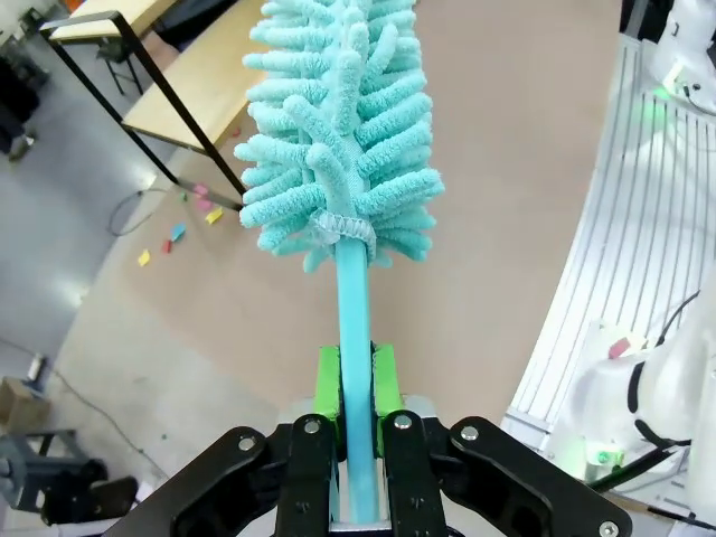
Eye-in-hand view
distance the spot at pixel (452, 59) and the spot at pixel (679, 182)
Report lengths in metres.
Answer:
0.518 m.
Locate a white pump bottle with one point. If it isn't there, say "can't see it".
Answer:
can't see it
